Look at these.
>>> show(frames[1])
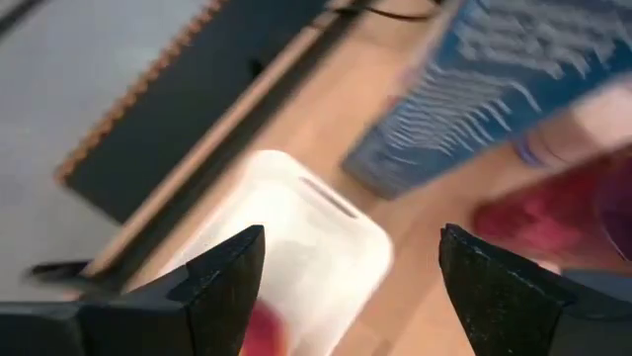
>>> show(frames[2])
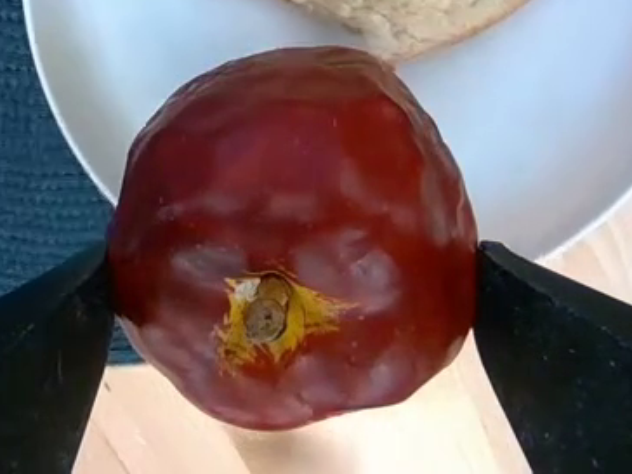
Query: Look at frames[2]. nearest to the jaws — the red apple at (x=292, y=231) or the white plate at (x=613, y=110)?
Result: Checking the red apple at (x=292, y=231) against the white plate at (x=613, y=110), the one nearer my gripper is the red apple.
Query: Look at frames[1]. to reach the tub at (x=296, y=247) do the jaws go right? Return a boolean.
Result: false
